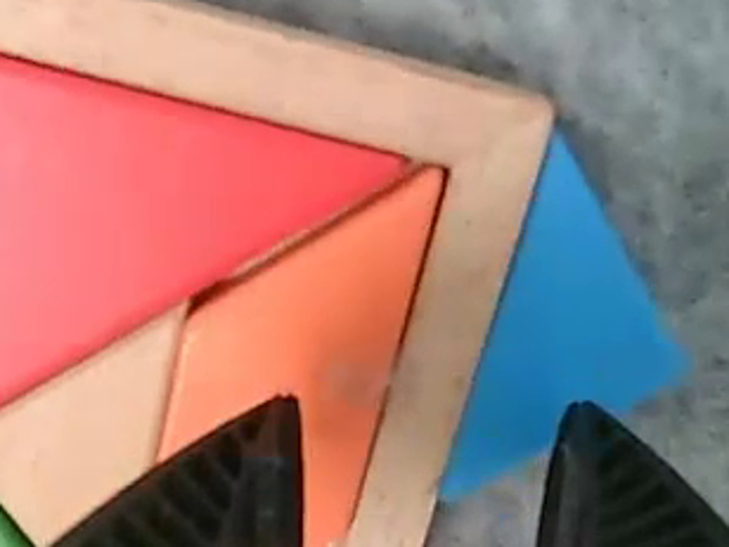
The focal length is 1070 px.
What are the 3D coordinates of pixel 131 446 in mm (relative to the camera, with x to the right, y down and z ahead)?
(-29, 21, 133)

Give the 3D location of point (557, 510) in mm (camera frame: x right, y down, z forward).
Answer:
(21, 25, 116)

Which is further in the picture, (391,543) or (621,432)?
(391,543)

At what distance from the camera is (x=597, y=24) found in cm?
12.9

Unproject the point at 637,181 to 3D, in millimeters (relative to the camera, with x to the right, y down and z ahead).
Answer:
(34, -12, 135)

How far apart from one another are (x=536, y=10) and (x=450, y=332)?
4.0 centimetres

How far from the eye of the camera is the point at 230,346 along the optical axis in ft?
0.425

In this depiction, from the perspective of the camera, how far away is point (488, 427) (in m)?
0.135

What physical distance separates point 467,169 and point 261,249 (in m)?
0.026

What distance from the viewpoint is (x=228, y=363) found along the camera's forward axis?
130mm

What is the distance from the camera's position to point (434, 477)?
136mm

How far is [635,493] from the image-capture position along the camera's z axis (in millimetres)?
108

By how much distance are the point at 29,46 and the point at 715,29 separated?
80 mm

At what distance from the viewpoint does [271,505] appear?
0.368 feet

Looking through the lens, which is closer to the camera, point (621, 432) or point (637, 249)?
point (621, 432)

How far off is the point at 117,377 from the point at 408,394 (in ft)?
0.116

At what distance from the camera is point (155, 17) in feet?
0.387

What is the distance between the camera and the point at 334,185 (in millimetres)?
124

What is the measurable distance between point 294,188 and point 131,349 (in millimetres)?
28

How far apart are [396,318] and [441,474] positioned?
2.2cm
